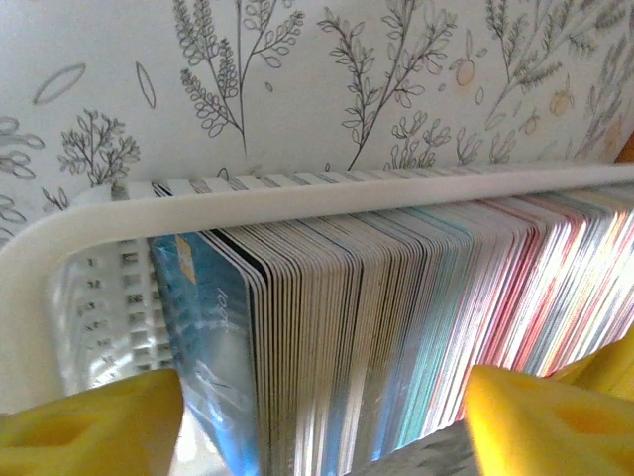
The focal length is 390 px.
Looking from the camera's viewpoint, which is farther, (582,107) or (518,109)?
(582,107)

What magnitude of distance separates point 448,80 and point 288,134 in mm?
66

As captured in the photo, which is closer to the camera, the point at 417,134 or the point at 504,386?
the point at 504,386

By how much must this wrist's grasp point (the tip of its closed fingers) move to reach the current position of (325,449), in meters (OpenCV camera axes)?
(0.000, 0.024, 0.016)

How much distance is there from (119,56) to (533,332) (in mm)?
159

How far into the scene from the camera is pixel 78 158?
0.10 metres

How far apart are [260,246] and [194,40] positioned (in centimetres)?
5.8

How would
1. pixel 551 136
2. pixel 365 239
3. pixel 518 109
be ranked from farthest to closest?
pixel 551 136, pixel 518 109, pixel 365 239

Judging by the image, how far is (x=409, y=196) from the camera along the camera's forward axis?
0.10 m

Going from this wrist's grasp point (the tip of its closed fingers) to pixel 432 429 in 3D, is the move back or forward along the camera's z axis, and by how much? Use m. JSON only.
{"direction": "forward", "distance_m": 0.045}

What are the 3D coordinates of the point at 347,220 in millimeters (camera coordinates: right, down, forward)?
(7, -4, 96)

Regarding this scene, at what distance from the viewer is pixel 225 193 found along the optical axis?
0.259 feet

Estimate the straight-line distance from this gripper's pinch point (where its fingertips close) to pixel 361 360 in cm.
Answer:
1.1

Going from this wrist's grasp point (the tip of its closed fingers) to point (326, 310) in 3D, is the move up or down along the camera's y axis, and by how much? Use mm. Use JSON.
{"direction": "up", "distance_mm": 20}

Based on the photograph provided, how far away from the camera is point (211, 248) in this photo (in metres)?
0.08

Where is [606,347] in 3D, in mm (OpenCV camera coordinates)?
(216, 83, 288)

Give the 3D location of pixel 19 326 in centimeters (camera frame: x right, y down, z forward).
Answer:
(-5.3, 1.6, 6.8)

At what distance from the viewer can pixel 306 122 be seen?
122 millimetres

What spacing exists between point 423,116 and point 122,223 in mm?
113

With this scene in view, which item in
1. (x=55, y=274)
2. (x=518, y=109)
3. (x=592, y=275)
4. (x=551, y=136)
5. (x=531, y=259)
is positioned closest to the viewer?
(x=55, y=274)

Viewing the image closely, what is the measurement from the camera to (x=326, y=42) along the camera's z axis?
113 millimetres

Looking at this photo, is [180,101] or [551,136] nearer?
[180,101]

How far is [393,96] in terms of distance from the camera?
13.3 cm

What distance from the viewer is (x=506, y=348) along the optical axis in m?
0.14

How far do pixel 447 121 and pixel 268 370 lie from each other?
117mm

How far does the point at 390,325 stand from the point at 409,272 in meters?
0.02

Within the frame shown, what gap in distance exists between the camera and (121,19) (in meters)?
0.09
